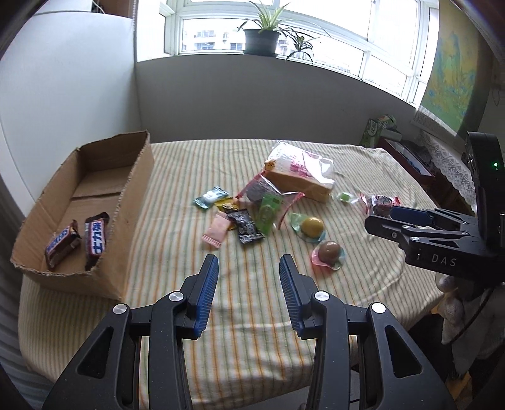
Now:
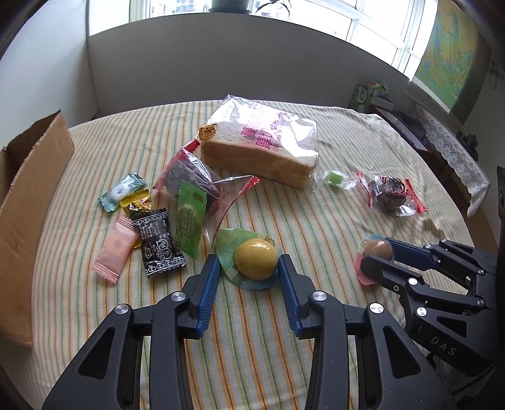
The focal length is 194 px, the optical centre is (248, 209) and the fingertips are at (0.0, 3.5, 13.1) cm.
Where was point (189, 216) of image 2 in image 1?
[269, 211]
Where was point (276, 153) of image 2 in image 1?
[310, 180]
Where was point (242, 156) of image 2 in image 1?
[290, 181]
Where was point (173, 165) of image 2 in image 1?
[254, 184]
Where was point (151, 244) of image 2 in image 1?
[243, 226]
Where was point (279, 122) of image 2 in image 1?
[310, 160]
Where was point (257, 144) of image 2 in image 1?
[299, 175]
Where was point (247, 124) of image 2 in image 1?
[292, 162]
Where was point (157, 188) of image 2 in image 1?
[238, 197]
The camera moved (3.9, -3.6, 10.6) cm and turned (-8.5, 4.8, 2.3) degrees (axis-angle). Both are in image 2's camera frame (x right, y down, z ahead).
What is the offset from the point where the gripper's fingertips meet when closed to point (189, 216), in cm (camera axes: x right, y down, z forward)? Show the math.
Same point in image 1: (269, 211)
Lens distortion: small
With the camera's turn undone = (269, 211) rotated by (8.5, -4.8, -2.3) degrees = (252, 182)
Shift in x = 252 - 189 = 63 px
Pixels from centre = 252 - 248 = 4 px
Depth = (focal length · move right - pixels from centre · move ahead) / shift = (194 · 3.9 - 4 · 10.6) / 63 = (756.6 - 42.4) / 63 = 714.2 / 63 = 11.3 cm
Right of the camera ≈ -3.6 cm
Down from the camera ≈ 0.4 cm
Offset = (right, down, depth) - fingertips = (-3.6, 0.4, 11.3) - (0.0, 3.5, 13.1) = (-3.6, -3.1, -1.8) cm
Is that point where the fingertips would close? no
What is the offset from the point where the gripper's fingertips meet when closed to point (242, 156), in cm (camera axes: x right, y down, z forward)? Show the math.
Same point in image 1: (290, 181)
Lens distortion: small
With the camera's turn undone = (290, 181) rotated by (8.5, -4.8, -2.3) degrees = (273, 150)
Shift in x = 273 - 242 = 31 px
Pixels from centre = 273 - 248 = 25 px
Depth = (focal length · move right - pixels from centre · move ahead) / shift = (194 · 3.9 - 25 · 10.6) / 31 = (756.6 - 265) / 31 = 491.6 / 31 = 15.9 cm
Right of the camera = (x - centre x) · depth / focal length = (242 - 248) · 15.9 / 194 = -0.5 cm
Down from the camera = (y - centre y) · depth / focal length = (156 - 209) · 15.9 / 194 = -4.3 cm
Offset = (right, down, depth) - fingertips = (-0.5, -4.3, 15.9) - (0.0, 3.5, 13.1) = (-0.5, -7.8, 2.8) cm
Is that point where the fingertips would close? no
